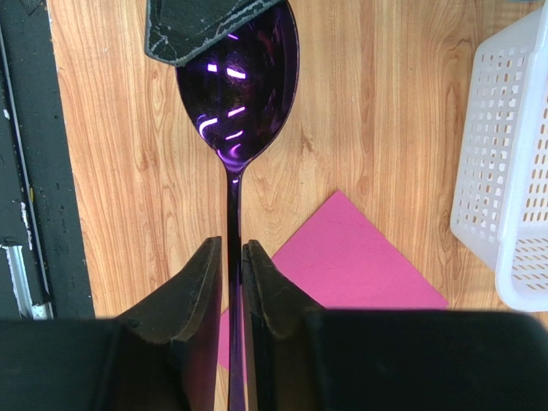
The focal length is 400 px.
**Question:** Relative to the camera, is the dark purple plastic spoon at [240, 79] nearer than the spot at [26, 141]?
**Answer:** Yes

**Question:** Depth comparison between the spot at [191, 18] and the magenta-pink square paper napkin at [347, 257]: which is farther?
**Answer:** magenta-pink square paper napkin at [347, 257]

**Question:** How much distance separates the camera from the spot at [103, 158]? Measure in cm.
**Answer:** 31.4

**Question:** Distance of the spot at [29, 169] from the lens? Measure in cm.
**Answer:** 29.8

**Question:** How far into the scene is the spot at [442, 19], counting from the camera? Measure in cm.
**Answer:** 38.7

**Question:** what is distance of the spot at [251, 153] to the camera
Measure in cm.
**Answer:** 12.5

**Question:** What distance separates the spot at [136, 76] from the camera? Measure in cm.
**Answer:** 30.8

